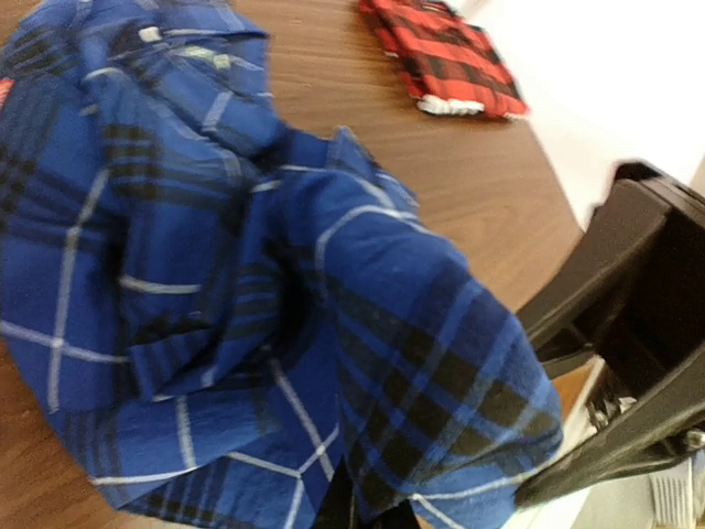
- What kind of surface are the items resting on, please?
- A brown wood-look tabletop
- What's the camera's distance to pixel (347, 24)? (Unit: meters) Roughly is fine. Tell me briefly.
- About 0.38 meters from the camera.
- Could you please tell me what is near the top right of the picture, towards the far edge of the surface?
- It is a piece of red-and-black checked fabric with a whitish edge.
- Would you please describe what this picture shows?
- A dark gripper is holding part of a crumpled blue plaid cloth on a brown wood-look surface, with a folded red-and-black checked fabric further back.
- Which object has the greater depth, the cloth at (220, 276) or pixel (393, 18)? Tell me briefly.
- I'd go with pixel (393, 18).
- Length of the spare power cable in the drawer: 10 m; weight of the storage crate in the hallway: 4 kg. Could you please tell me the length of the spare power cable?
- 10 m
